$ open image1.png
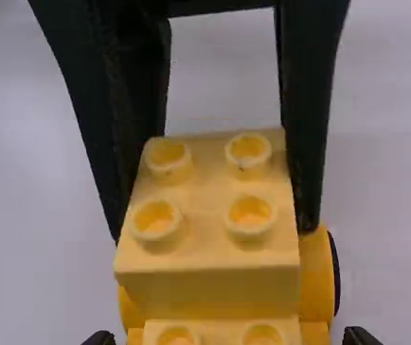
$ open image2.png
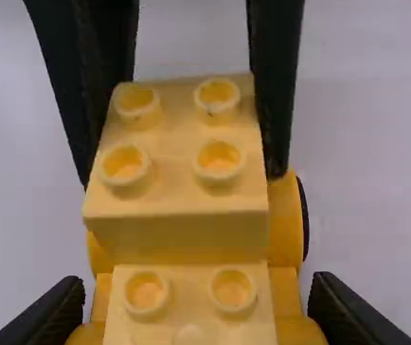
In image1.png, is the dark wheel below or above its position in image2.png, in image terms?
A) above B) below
B) below
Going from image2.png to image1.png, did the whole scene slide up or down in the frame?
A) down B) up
A) down
